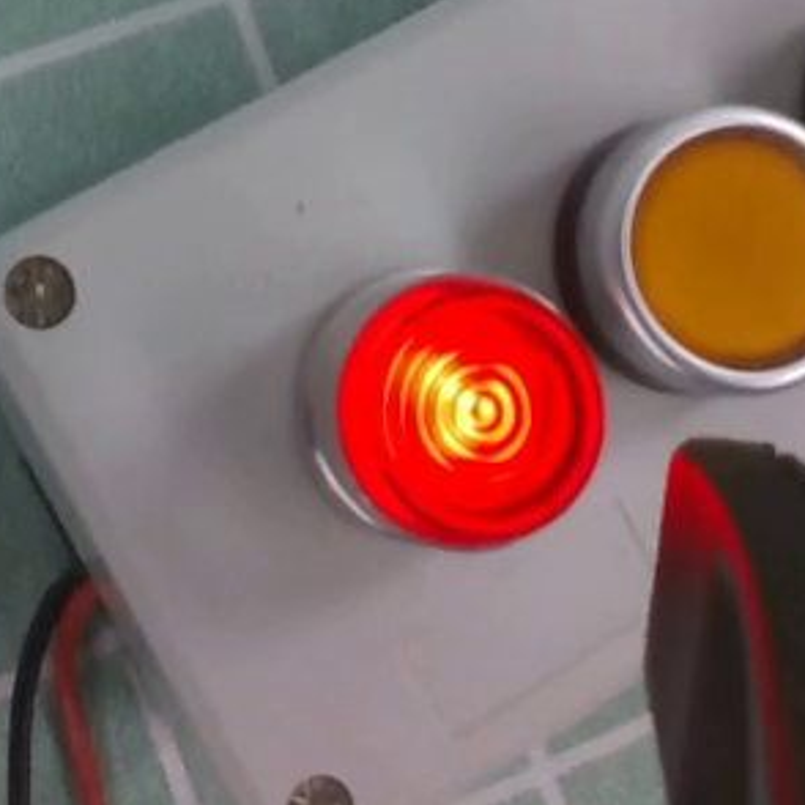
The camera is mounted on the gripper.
1. Estimate the lit button at (455, 406)'s real width, not how big it looks in the image. In centimeters, please. Round it. Leave out the unit.
3
2. I need the actual distance from the lit button at (455, 406) to the box at (182, 266), not the on-screen one. In centimeters, please. Round it. Leave out the unit.
3
